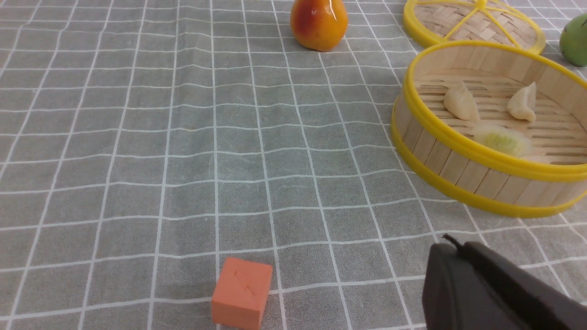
Q1. How far is pixel (x=423, y=169) from me, looking through this camera?
A1. 42.0 centimetres.

Q2. How far is the small orange cube at (x=242, y=293) from me, looking through this camera?
A2. 28.5 centimetres.

Q3. How far is pixel (x=442, y=260) from me, looking through this camera?
A3. 10.4 centimetres.

Q4. How far is pixel (x=512, y=216) from me, looking through this camera?
A4. 39.9 centimetres.

Q5. How far is pixel (x=416, y=108) from me, looking through this camera?
A5. 41.1 centimetres.

